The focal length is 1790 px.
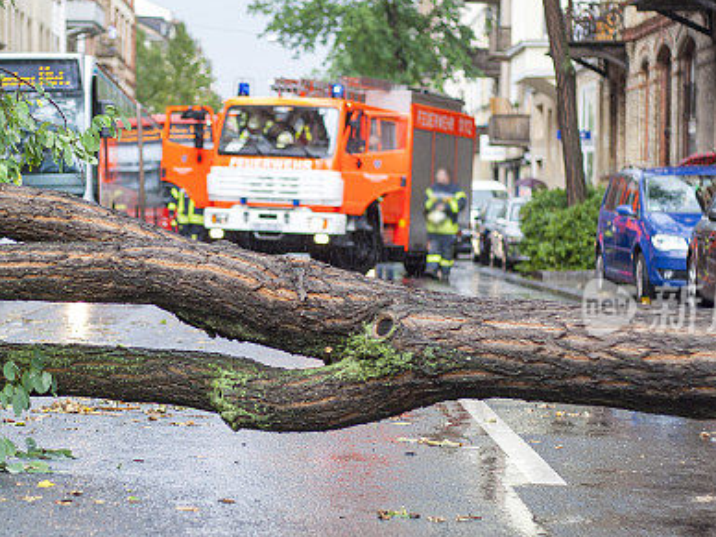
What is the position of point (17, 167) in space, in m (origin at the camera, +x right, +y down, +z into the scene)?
(-1.76, -0.53, 9.19)

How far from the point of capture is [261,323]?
665cm

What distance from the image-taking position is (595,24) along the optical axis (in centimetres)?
4440

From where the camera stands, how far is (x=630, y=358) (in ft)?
20.0

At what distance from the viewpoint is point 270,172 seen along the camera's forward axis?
88.6ft

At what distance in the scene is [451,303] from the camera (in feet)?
21.4

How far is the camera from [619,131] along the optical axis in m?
46.8

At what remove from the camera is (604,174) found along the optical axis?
4784 centimetres

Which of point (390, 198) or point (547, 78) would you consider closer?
point (390, 198)

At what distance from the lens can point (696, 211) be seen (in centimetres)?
2316

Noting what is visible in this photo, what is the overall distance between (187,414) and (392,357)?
14.8 feet

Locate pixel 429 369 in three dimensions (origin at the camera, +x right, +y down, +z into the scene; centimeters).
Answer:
(25, 36, 627)

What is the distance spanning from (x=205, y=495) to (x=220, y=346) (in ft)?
23.2

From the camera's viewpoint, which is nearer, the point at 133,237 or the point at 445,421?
the point at 133,237

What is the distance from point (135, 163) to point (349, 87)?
1506cm

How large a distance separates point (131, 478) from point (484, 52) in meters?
65.7

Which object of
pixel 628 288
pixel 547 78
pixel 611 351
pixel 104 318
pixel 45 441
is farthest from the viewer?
pixel 547 78

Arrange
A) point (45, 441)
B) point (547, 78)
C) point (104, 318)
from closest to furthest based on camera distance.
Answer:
point (45, 441)
point (104, 318)
point (547, 78)

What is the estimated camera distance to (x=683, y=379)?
19.8ft

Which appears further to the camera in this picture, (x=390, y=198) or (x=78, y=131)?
(x=390, y=198)

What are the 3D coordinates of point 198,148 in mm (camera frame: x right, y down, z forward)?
(-2480, -1865, 27699)

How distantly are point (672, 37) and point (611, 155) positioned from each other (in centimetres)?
859

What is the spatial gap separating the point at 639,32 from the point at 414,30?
638 inches
